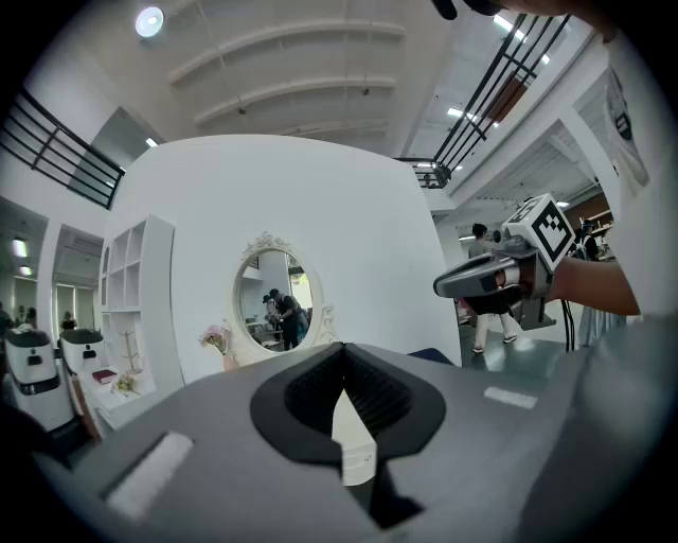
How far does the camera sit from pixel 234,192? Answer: Around 0.872 m
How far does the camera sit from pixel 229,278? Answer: Around 0.781 m
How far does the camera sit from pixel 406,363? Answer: Around 0.078 m
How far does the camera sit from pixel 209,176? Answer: Around 0.894 m
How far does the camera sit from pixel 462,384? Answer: Around 0.051 m
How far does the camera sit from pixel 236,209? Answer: Around 0.850 m
